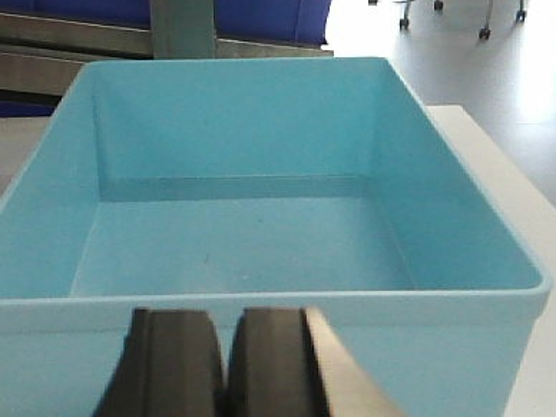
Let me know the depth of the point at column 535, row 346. 426 millimeters
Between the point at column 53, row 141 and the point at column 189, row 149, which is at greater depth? the point at column 189, row 149
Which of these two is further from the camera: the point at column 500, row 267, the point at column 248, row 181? the point at column 248, row 181
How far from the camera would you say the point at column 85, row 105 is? 524 millimeters
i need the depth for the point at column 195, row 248 504 millimeters
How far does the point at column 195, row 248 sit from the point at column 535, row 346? 226 millimeters
